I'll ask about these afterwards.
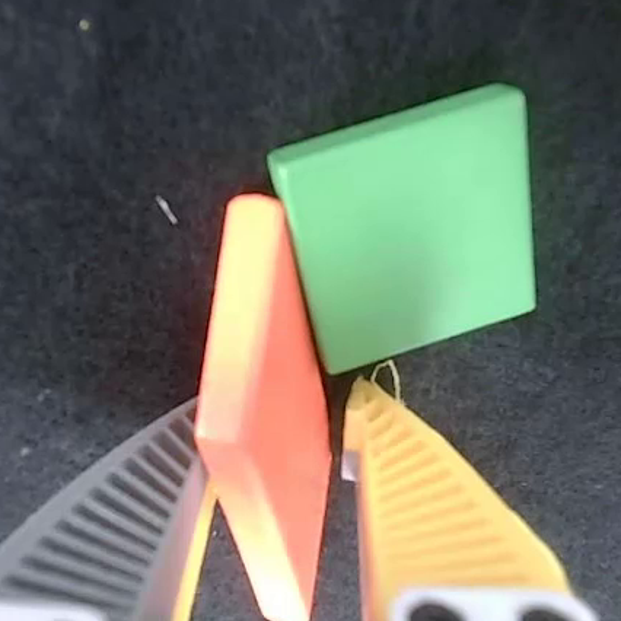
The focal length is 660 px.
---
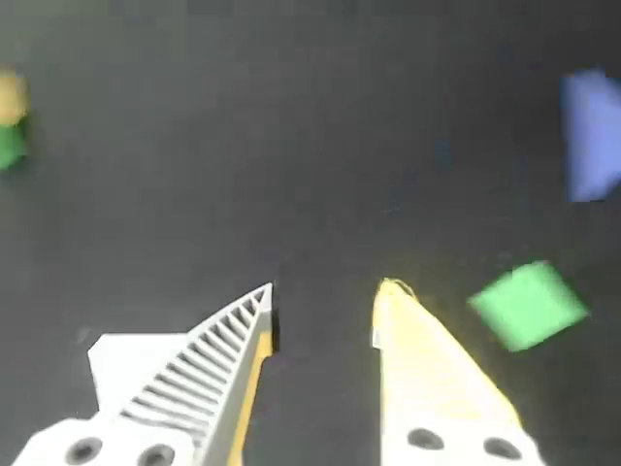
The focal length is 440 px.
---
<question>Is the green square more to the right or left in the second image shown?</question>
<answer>right</answer>
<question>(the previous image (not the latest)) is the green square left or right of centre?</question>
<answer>right</answer>
